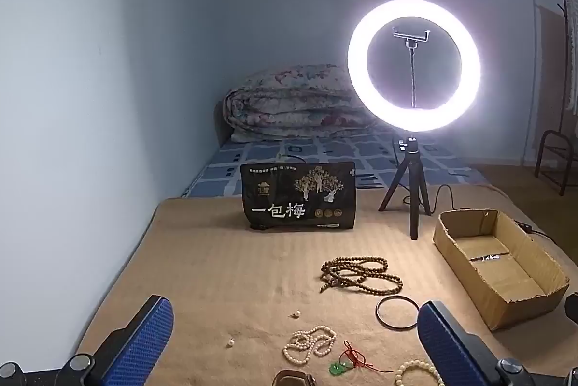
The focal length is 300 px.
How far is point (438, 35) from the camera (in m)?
0.433
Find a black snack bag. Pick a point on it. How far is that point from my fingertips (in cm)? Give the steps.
Where the fingertips would meet: pixel (291, 293), depth ≈ 13.1 cm
Black snack bag: pixel (281, 193), depth ≈ 61.3 cm
Ahead = object depth - fingertip depth = 61.3 - 13.1 = 48.2 cm
Right of the fingertips ≈ -2.0 cm
Down from the fingertips ≈ -8.1 cm
Total distance = sqrt(ahead^2 + right^2 + down^2) = sqrt(48.2^2 + (-2.0)^2 + (-8.1)^2) = 48.9 cm
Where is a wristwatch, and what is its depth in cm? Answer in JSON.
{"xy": [311, 385], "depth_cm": 30.6}
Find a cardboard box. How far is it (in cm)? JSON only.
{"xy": [507, 274], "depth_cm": 43.9}
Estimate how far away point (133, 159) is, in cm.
61.1
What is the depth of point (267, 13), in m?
1.369
